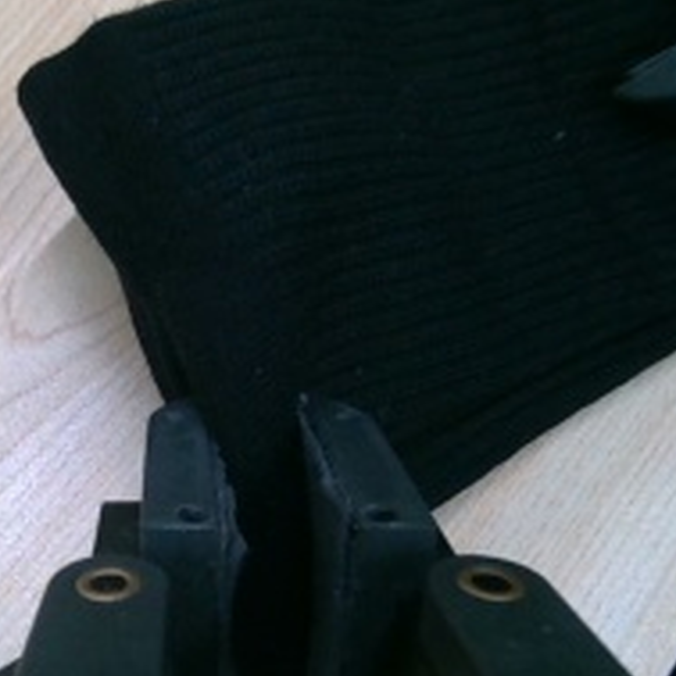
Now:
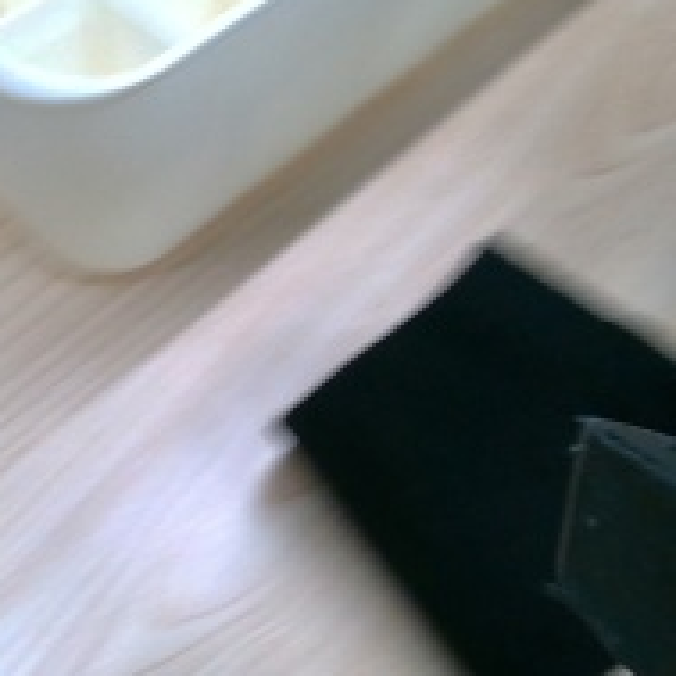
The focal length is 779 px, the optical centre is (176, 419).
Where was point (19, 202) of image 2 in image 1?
out of view
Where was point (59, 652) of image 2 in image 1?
out of view
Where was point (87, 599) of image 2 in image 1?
out of view
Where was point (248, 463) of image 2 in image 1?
hidden
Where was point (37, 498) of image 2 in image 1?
out of view
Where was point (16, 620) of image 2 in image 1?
out of view
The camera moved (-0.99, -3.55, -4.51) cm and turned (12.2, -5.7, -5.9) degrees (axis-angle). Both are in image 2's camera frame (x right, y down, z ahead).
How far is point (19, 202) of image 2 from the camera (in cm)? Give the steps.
Same point in image 1: out of view, so can't triangulate
Depth by eye ≈ 21.2 cm
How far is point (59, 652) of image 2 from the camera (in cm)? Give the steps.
Same point in image 1: out of view, so can't triangulate
Depth by eye ≈ 18.6 cm
